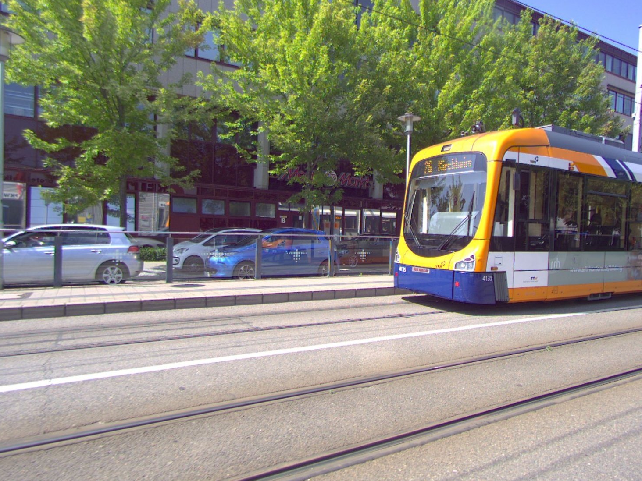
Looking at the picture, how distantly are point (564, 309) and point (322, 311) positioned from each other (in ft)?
14.0

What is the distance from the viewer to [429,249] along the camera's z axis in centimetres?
826

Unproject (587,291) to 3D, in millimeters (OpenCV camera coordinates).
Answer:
(5546, 1026, 8876)

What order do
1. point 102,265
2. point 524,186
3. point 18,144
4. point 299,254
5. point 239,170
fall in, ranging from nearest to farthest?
point 524,186 → point 102,265 → point 299,254 → point 18,144 → point 239,170

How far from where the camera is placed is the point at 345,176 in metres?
25.2

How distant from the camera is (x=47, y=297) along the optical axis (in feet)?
20.4

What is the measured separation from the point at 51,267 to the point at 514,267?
31.2 feet

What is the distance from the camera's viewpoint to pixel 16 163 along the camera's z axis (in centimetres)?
1578

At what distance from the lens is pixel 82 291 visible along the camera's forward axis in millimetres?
6613

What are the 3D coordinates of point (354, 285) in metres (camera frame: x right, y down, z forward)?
(0.67, 0.87, 8.68)

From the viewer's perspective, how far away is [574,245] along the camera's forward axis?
817cm

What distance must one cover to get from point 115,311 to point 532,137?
7355 mm

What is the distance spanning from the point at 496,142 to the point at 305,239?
6516 mm

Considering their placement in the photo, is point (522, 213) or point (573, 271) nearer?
point (522, 213)

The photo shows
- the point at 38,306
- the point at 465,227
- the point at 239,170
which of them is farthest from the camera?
the point at 239,170

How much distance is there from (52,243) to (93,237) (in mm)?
2003

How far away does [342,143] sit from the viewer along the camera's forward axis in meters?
16.0

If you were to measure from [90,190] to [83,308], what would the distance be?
710 centimetres

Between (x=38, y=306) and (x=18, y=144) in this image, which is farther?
(x=18, y=144)

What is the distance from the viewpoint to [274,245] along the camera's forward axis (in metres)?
12.1

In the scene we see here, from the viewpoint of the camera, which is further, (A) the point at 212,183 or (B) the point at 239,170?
(B) the point at 239,170

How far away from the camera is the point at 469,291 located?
7.33 meters

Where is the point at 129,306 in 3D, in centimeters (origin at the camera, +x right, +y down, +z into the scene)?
(-289, 97, 657)
